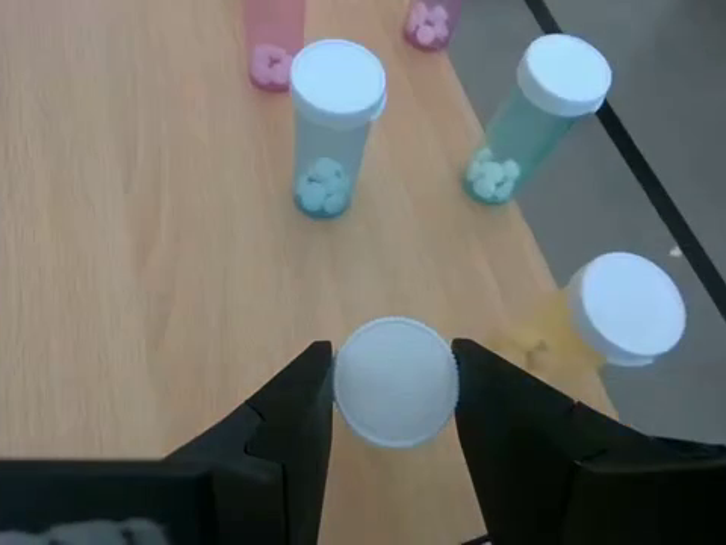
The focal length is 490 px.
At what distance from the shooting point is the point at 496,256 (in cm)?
18.8

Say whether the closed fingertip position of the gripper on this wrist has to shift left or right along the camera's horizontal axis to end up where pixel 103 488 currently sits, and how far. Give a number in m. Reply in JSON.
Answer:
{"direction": "left", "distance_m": 0.024}

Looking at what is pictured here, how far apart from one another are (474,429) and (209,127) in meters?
0.156

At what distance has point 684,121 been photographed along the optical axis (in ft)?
5.454

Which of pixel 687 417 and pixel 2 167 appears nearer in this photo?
pixel 2 167

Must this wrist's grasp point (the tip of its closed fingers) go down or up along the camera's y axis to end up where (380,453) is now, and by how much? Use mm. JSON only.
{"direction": "down", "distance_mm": 38}

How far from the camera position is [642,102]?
1.667 m

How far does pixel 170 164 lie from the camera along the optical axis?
7.17 inches

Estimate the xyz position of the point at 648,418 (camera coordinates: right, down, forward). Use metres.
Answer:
(0.695, 0.357, 1.213)

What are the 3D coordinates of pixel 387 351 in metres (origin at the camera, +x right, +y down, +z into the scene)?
(0.005, 0.016, 0.101)

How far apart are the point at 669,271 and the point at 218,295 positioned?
1.540 metres

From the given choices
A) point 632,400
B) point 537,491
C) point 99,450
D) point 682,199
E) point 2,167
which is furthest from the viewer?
point 682,199

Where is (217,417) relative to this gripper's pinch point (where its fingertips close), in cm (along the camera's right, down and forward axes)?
(-5.1, 2.6, 4.1)

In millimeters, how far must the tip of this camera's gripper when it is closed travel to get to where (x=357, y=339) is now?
11

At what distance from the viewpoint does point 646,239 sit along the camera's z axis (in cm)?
143.9

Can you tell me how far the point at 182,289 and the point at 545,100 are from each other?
0.129 m

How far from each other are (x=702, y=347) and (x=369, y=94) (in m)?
1.511

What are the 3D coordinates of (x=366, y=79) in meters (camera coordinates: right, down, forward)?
(0.001, -0.052, 0.132)

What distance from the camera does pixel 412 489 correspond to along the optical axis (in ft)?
0.496

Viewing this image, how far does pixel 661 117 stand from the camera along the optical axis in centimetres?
165.3

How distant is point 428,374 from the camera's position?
0.099 metres

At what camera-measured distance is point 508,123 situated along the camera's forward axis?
160 mm

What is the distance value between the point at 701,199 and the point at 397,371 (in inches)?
70.29

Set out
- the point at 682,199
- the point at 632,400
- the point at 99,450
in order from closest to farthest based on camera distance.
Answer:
the point at 99,450 < the point at 632,400 < the point at 682,199

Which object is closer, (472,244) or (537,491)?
(537,491)

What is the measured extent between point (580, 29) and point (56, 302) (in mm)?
2031

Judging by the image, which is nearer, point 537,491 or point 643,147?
point 537,491
